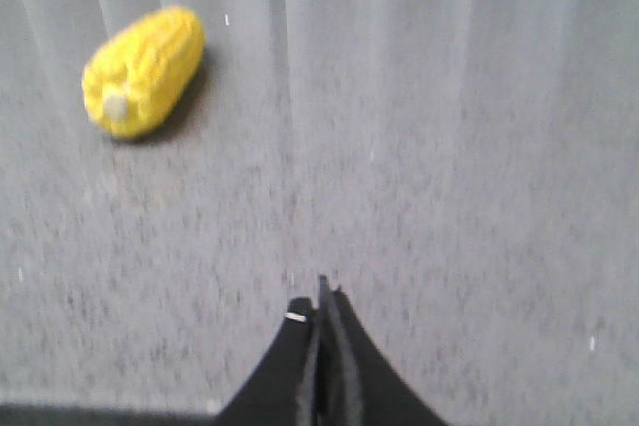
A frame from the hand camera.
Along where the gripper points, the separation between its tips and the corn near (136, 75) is 8.2 in.
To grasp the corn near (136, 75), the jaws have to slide left.
